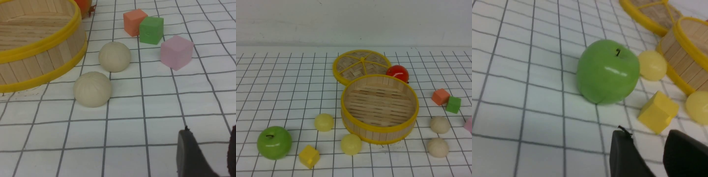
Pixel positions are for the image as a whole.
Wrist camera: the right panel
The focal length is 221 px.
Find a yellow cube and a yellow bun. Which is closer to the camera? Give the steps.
Yellow cube: at (658, 111), depth ≈ 28.7 cm
Yellow bun: at (701, 107), depth ≈ 34.1 cm
Comparison: 28.7 < 34.1
Answer: yellow cube
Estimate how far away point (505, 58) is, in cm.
29.3
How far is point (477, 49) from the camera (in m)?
0.285
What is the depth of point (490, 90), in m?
0.250
